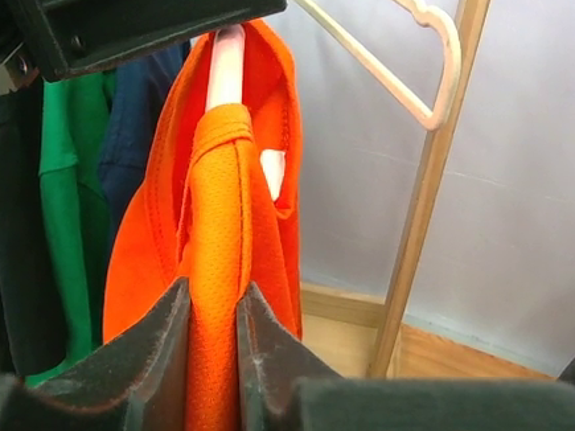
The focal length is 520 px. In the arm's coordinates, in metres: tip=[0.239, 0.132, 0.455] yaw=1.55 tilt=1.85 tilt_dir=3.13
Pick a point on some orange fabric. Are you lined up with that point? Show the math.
Orange fabric: at (202, 221)
Going straight down, the gripper lands at: (215, 293)
Offset right in the picture ≈ -0.004 m
Offset up in the picture ≈ -0.002 m
Picture right, in the arm's axes = (cos(yaw), sin(yaw)) = (cos(1.55), sin(1.55)) = (0.021, 1.000)
Picture up, in the arm's axes = (-sin(yaw), cos(yaw)) = (-1.000, 0.021)
Move = offset right × picture right + offset up × picture up = -0.004 × (0.021, 1.000) + (-0.002) × (-1.000, 0.021) = (0.002, -0.004) m
Goal = tip + move = (0.239, 0.132) + (0.002, -0.004) = (0.241, 0.128) m
Length of the move = √(0.002² + (-0.004)²) = 0.004 m
Lined up (within 0.02 m)? 0.004 < 0.02, so yes
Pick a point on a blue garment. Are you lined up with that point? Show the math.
Blue garment: at (143, 79)
Going straight down, the gripper lands at: (215, 293)
Offset right in the picture ≈ -0.058 m
Offset up in the picture ≈ 0.225 m
Picture right, in the arm's axes = (cos(yaw), sin(yaw)) = (cos(1.55), sin(1.55)) = (0.021, 1.000)
Picture up, in the arm's axes = (-sin(yaw), cos(yaw)) = (-1.000, 0.021)
Move = offset right × picture right + offset up × picture up = -0.058 × (0.021, 1.000) + 0.225 × (-1.000, 0.021) = (-0.226, -0.053) m
Goal = tip + move = (0.239, 0.132) + (-0.226, -0.053) = (0.013, 0.079) m
Length of the move = √((-0.226)² + (-0.053)²) = 0.232 m
Lined up (within 0.02 m)? 0.232 ≥ 0.02, so no
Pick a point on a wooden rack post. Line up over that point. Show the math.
Wooden rack post: at (477, 9)
Going straight down, the gripper lands at: (215, 293)
Offset right in the picture ≈ 0.187 m
Offset up in the picture ≈ 0.303 m
Picture right, in the arm's axes = (cos(yaw), sin(yaw)) = (cos(1.55), sin(1.55)) = (0.021, 1.000)
Picture up, in the arm's axes = (-sin(yaw), cos(yaw)) = (-1.000, 0.021)
Move = offset right × picture right + offset up × picture up = 0.187 × (0.021, 1.000) + 0.303 × (-1.000, 0.021) = (-0.299, 0.193) m
Goal = tip + move = (0.239, 0.132) + (-0.299, 0.193) = (-0.060, 0.325) m
Length of the move = √((-0.299)² + 0.193²) = 0.356 m
Already lined up (within 0.02 m)? 0.356 ≥ 0.02, so no
